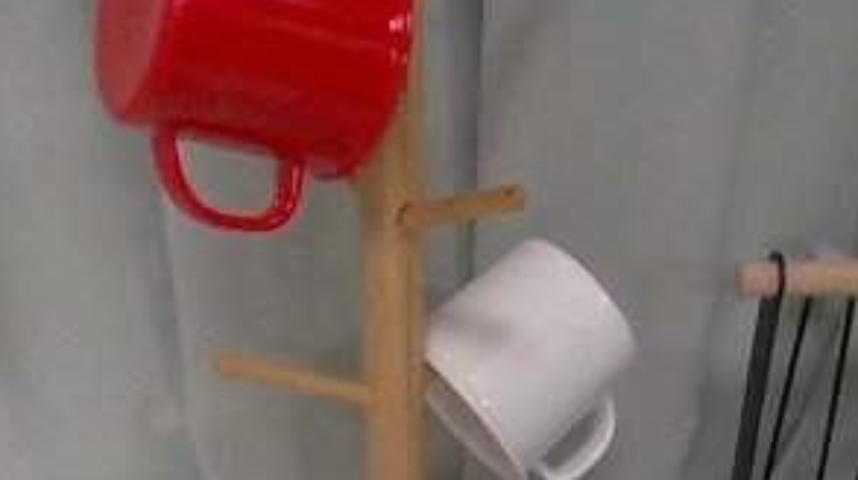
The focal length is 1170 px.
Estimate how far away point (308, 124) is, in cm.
32.8
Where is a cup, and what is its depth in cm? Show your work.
Position in the image: (256, 27)
Edge pixels: (99, 31), (396, 99)
Size in the image = √((396 − 99)² + (99 − 31)²) = 305 px
Real size ≈ 8.4 cm
Distance = focal length × real size ÷ size in the image = 1170 × 8.4 ÷ 305 = 32.2 cm
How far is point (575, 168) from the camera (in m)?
0.462
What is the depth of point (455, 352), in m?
0.418
